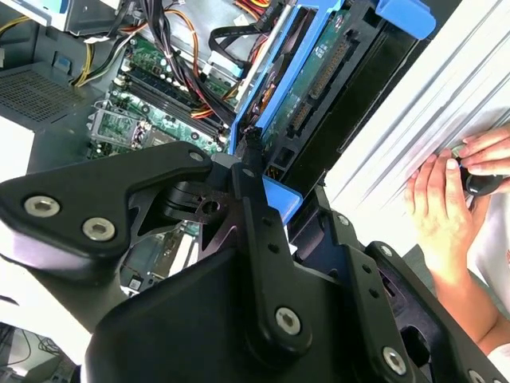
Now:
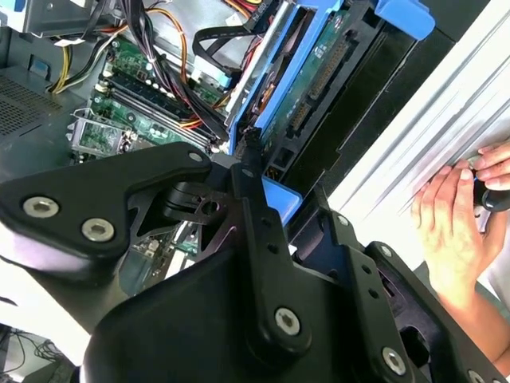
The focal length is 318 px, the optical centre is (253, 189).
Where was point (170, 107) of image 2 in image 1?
[182, 99]
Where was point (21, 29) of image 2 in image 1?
[62, 28]
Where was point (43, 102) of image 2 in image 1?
[67, 94]
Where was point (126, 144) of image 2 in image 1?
[140, 133]
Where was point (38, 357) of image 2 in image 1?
[42, 351]
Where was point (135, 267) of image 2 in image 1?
[148, 249]
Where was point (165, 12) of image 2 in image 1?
[179, 13]
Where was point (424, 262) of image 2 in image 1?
[417, 245]
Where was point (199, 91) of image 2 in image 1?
[209, 84]
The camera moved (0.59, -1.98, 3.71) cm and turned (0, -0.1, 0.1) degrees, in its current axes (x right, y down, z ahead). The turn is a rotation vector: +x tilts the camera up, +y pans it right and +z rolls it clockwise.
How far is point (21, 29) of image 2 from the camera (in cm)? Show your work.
Match in image 1: (62, 28)
Lens distortion: small
Without the rotation = (62, 28) rotated by (0, 0.1, -0.1) degrees = (62, 29)
Parallax in x = 62 - 21 = 41 px
Pixels from centre = 62 - 253 = -191 px
Depth = (focal length × move right - pixels from centre × move ahead) / parallax = (318 × 0.59 - (-191) × 3.71) / 41 = (187.62 - (-708.61)) / 41 = 896.23 / 41 = 21.9 cm
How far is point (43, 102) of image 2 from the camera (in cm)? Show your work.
Match in image 1: (67, 94)
Lens distortion: small
Without the rotation = (67, 94) rotated by (0, 0.1, -0.1) degrees = (68, 94)
Parallax in x = 68 - 43 = 25 px
Pixels from centre = 68 - 253 = -185 px
Depth = (focal length × move right - pixels from centre × move ahead) / parallax = (318 × 0.59 - (-185) × 3.71) / 25 = (187.62 - (-686.35)) / 25 = 873.97 / 25 = 35.0 cm
